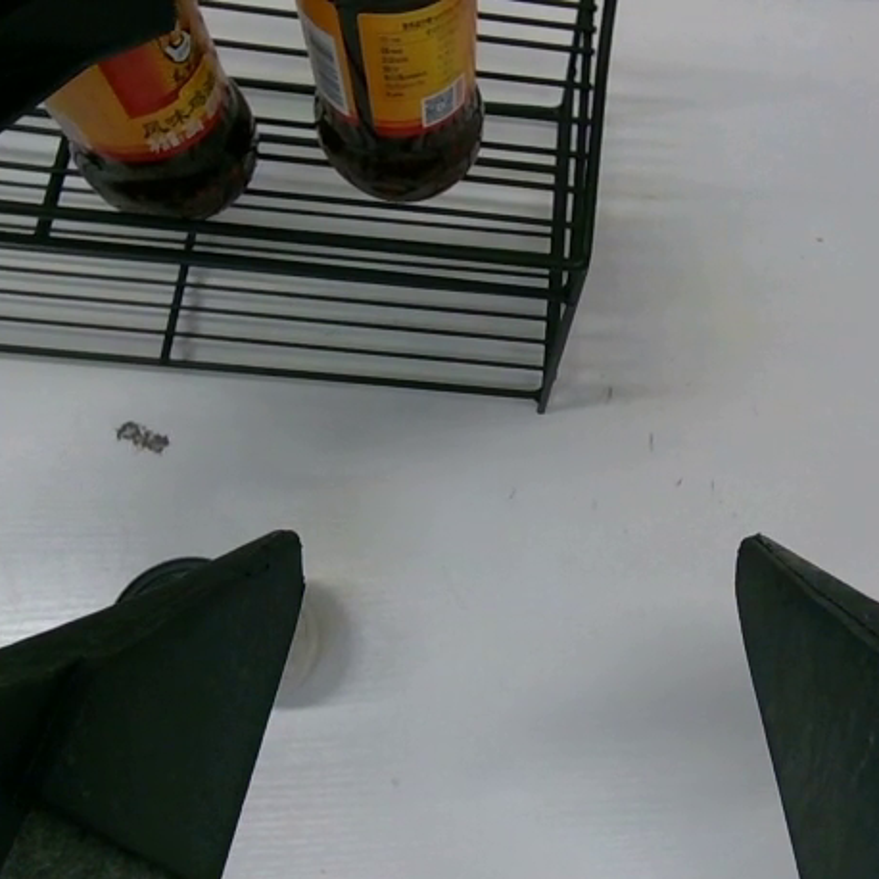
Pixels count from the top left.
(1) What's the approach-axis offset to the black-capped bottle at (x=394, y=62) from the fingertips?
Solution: 16 cm forward.
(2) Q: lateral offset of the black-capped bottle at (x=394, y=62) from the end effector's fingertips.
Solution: 4 cm to the left, more or less.
